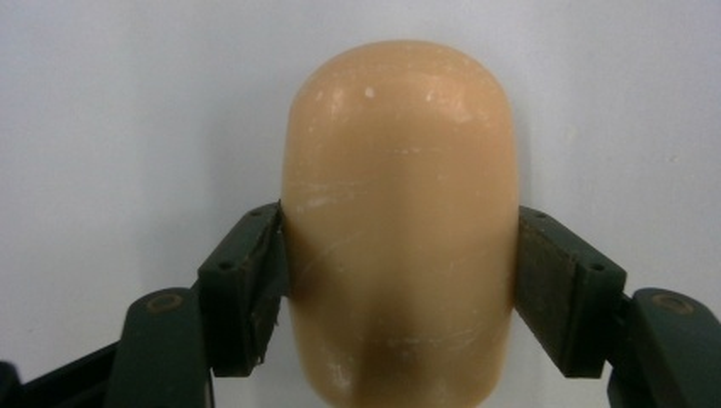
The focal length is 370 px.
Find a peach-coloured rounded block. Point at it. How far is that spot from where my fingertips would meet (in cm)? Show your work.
Where the fingertips would meet: at (388, 232), depth ≈ 11.2 cm
Peach-coloured rounded block: at (398, 199), depth ≈ 7.3 cm
Forward = object depth − fingertip depth = 7.3 − 11.2 = -3.9 cm
Right of the fingertips ≈ -0.1 cm
Down from the fingertips ≈ -0.9 cm
Distance = √(forward² + right² + down²) = √((-3.9)² + (-0.1)² + (-0.9)²) = 4.0 cm
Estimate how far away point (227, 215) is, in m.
0.112
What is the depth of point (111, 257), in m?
0.116
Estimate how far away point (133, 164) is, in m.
0.111
